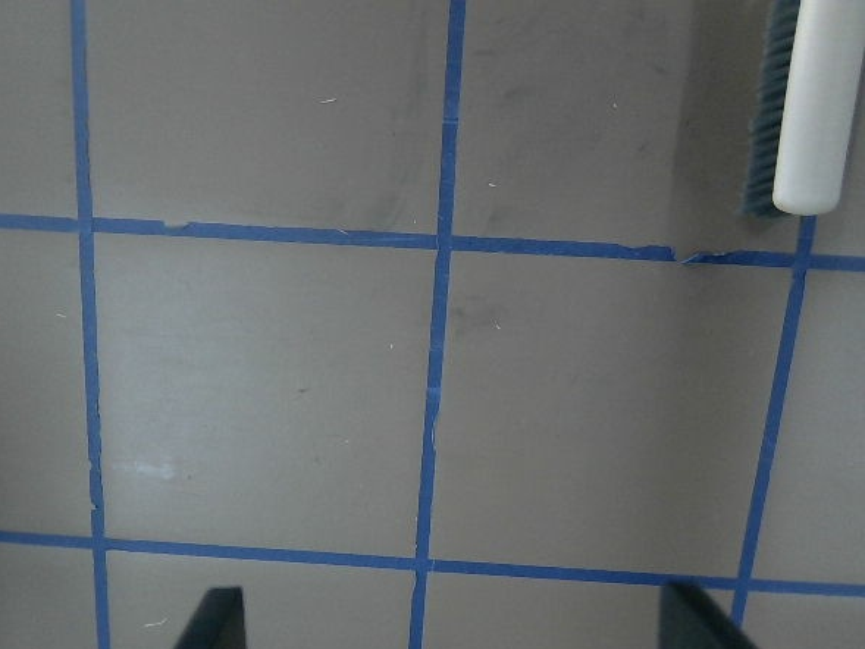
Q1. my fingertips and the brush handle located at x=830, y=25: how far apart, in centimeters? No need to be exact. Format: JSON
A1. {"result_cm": 39}

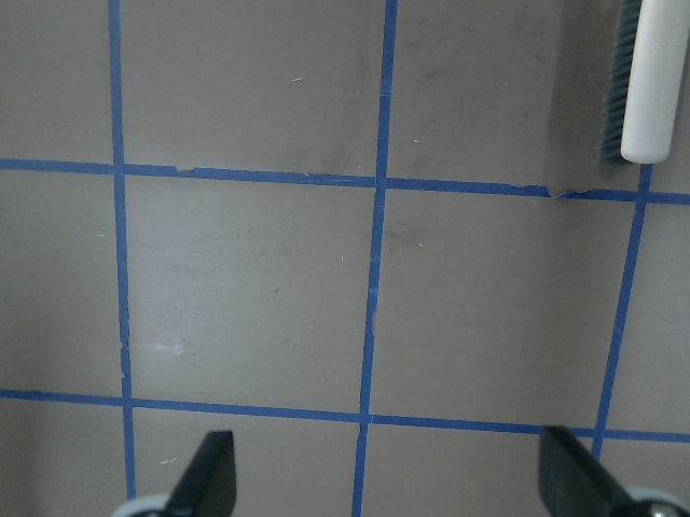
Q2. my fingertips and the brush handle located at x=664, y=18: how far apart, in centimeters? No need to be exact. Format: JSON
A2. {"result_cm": 39}

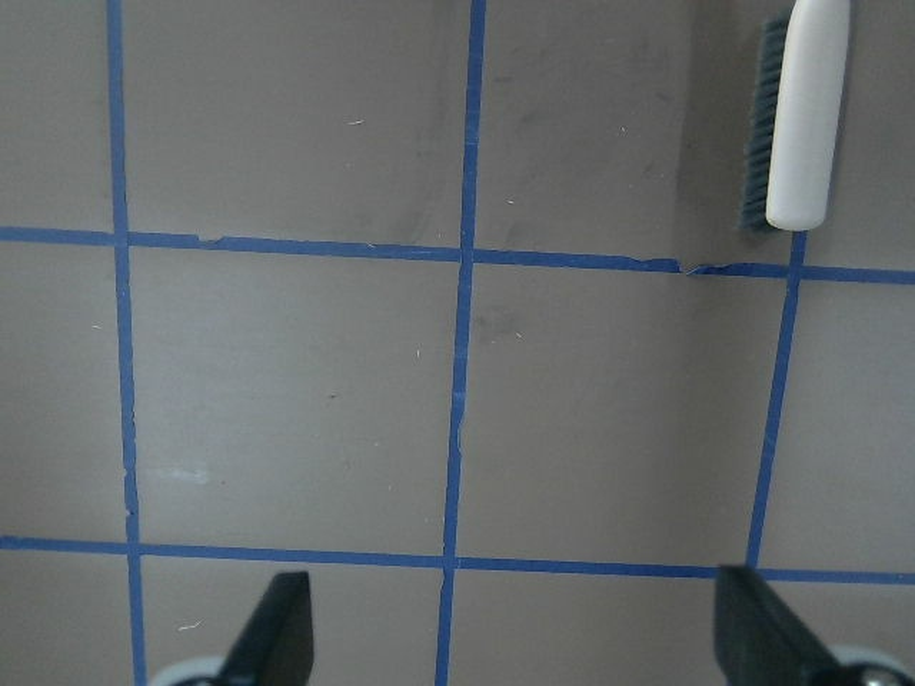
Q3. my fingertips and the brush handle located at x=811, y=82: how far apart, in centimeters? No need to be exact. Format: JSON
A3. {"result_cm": 38}

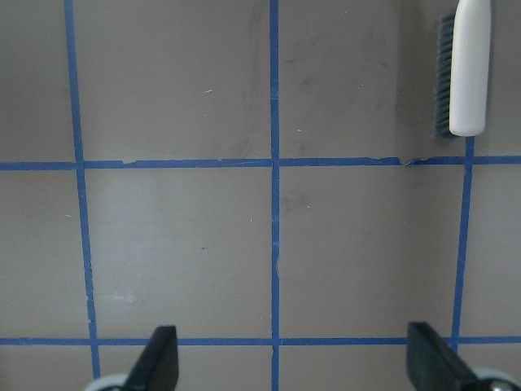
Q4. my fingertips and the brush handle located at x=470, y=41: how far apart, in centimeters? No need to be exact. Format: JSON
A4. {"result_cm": 37}

